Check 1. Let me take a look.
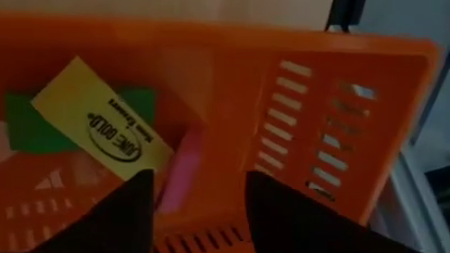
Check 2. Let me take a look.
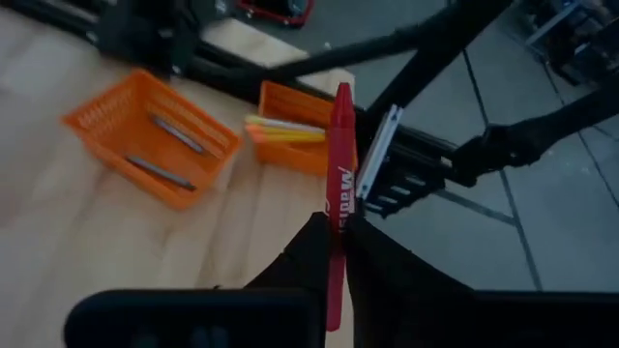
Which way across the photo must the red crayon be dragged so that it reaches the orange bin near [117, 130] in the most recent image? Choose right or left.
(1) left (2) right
(1) left
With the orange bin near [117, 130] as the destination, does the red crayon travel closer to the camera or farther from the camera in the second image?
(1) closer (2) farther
(2) farther
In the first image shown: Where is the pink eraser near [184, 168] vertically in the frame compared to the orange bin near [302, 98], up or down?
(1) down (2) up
(1) down
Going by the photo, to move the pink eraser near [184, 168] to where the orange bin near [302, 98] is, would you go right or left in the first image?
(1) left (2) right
(2) right
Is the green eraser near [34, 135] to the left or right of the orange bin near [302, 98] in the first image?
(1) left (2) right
(1) left
